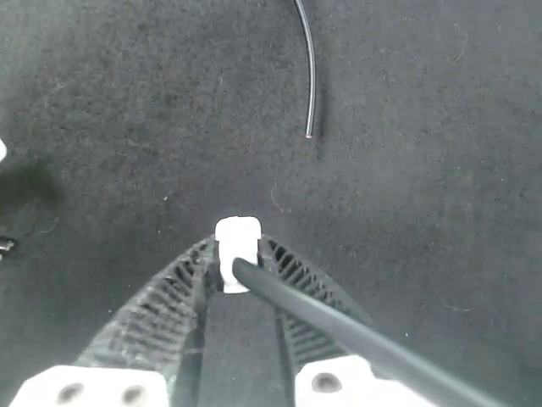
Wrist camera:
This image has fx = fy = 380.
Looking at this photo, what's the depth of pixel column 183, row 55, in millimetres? Roughly 191 millimetres from the viewpoint.
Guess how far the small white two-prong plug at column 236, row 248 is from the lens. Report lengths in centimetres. About 12.6 centimetres.
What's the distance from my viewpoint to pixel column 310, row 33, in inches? Close to 7.7 inches.
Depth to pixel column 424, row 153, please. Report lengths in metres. The camera is 0.191 metres from pixel column 424, row 153.
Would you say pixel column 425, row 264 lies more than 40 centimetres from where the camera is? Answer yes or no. no
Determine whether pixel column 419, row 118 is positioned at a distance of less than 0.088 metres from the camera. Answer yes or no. no
